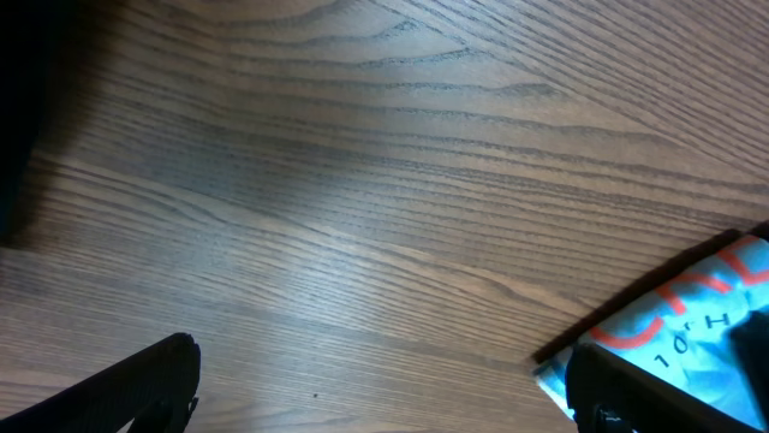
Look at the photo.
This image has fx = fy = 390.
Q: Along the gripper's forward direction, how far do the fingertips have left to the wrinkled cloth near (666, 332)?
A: The fingertips would come level with the wrinkled cloth near (666, 332) after a forward move of 0.130 m.
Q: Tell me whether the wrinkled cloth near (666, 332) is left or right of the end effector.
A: With respect to the fingers, the wrinkled cloth near (666, 332) is located on the right.
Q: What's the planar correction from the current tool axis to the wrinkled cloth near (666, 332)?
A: To center the wrinkled cloth near (666, 332) on the tool axis, the gripper moves 0.190 m to the right and 0.112 m down.
